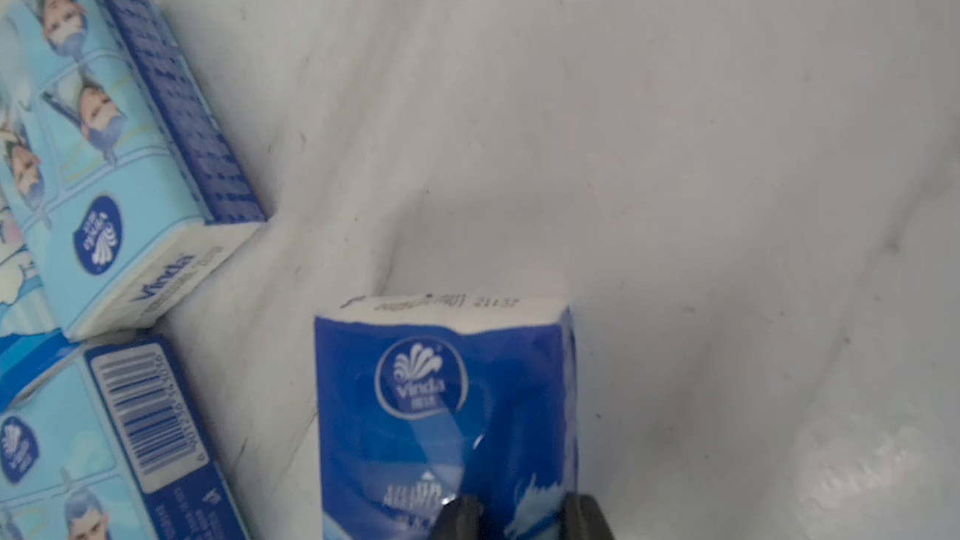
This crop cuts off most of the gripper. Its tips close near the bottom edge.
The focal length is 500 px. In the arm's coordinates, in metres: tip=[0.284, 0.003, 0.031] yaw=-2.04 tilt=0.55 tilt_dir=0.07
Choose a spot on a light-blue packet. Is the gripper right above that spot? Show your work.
Light-blue packet: at (105, 144)
Going straight down, the gripper lands at: (521, 524)
Gap right in the image ≈ -0.097 m
Gap up in the image ≈ 0.071 m
Image right, in the arm's axes = (cos(yaw), sin(yaw)) = (cos(-2.04), sin(-2.04)) = (-0.452, -0.892)
Image up, in the arm's axes = (-sin(yaw), cos(yaw)) = (0.892, -0.452)
Move = gap right × image right + gap up × image up = -0.097 × (-0.452, -0.892) + 0.071 × (0.892, -0.452) = (0.107, 0.054) m
New position = tip + move = (0.284, 0.003) + (0.107, 0.054) = (0.391, 0.057) m
Length of the move = √(0.107² + 0.054²) = 0.120 m
Lined up (within 0.02 m)? 0.120 ≥ 0.02, so no
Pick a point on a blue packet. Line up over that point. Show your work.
Blue packet: at (443, 374)
Going straight down, the gripper lands at: (521, 524)
Gap right in the image ≈ -0.008 m
Gap up in the image ≈ 0.029 m
Image right, in the arm's axes = (cos(yaw), sin(yaw)) = (cos(-2.04), sin(-2.04)) = (-0.452, -0.892)
Image up, in the arm's axes = (-sin(yaw), cos(yaw)) = (0.892, -0.452)
Move = gap right × image right + gap up × image up = -0.008 × (-0.452, -0.892) + 0.029 × (0.892, -0.452) = (0.029, -0.006) m
New position = tip + move = (0.284, 0.003) + (0.029, -0.006) = (0.313, -0.003) m
Length of the move = √(0.029² + (-0.006)²) = 0.030 m
Already lined up (within 0.02 m)? 0.030 ≥ 0.02, so no
